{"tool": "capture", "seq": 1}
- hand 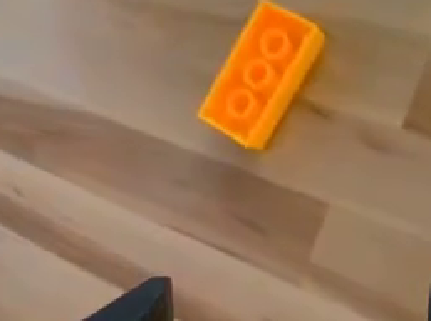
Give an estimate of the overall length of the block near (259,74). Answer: about 6.6cm
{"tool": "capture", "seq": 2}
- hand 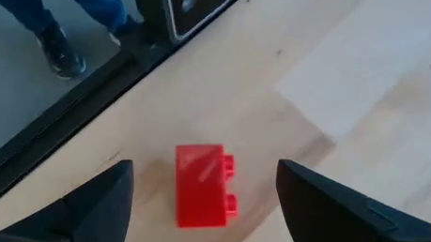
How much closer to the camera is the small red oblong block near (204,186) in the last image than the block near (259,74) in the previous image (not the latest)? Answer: 14.0cm
